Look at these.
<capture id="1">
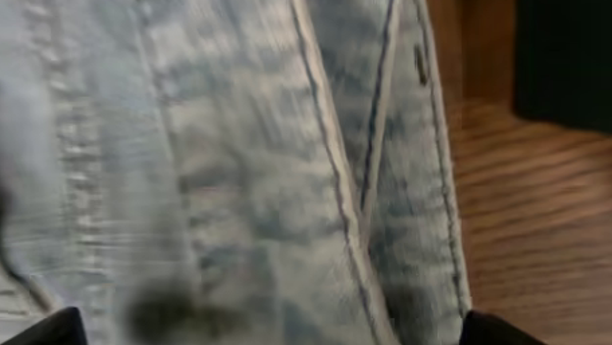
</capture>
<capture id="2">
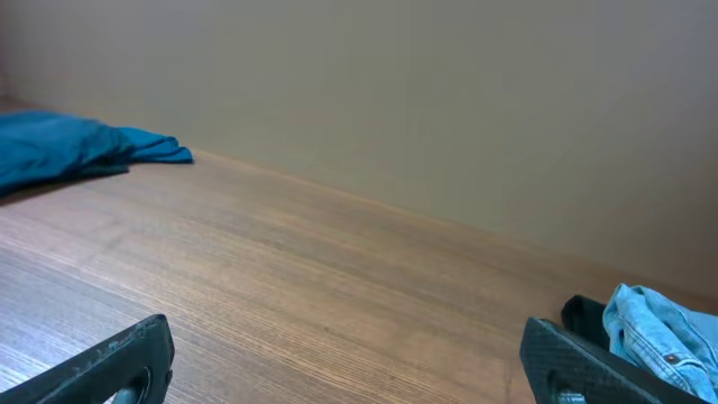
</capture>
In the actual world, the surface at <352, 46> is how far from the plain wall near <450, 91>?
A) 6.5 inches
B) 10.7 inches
A) 6.5 inches
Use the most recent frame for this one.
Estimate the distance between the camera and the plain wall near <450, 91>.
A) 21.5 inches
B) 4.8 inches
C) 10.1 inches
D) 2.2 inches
A) 21.5 inches
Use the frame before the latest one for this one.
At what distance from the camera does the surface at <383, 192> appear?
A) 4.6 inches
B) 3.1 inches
A) 4.6 inches
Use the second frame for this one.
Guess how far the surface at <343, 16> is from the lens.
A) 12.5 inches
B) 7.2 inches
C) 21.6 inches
C) 21.6 inches
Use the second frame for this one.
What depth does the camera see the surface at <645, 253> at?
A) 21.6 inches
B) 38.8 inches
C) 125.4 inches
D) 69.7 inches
A) 21.6 inches
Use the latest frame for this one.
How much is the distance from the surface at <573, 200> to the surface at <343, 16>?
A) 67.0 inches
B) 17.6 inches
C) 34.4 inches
B) 17.6 inches
